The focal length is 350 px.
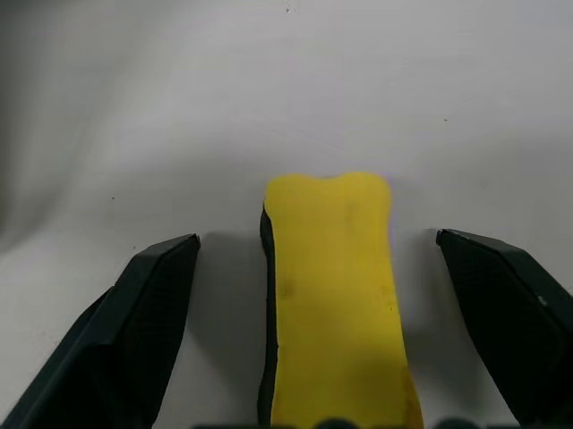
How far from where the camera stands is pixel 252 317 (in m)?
0.097

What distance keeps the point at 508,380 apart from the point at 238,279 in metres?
0.067

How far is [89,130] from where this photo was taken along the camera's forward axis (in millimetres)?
119

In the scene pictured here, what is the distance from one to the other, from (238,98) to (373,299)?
0.276 feet

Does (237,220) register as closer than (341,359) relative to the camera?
No

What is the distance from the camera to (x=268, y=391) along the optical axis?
75mm

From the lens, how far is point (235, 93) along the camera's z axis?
129 mm

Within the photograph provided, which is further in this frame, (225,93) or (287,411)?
(225,93)

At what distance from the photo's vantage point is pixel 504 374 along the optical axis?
0.240ft

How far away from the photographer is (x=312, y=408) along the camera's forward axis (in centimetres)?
7.1

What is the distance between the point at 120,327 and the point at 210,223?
5.1 cm

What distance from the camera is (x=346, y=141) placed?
121mm

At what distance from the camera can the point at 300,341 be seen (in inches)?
3.01

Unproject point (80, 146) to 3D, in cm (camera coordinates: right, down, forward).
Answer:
(-6.9, -2.3, 11.9)

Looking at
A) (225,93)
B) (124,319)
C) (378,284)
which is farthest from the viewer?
(225,93)

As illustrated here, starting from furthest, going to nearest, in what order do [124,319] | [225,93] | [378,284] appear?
[225,93]
[378,284]
[124,319]

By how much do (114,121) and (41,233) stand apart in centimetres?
4.3

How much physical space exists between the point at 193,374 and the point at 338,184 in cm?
6.2

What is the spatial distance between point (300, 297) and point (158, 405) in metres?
0.037

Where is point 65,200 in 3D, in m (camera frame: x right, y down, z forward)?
(-0.068, -0.004, 0.110)

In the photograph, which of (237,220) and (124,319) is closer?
(124,319)

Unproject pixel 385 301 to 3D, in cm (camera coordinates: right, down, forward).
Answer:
(2.5, 2.2, 8.6)

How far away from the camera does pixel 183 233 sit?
106mm
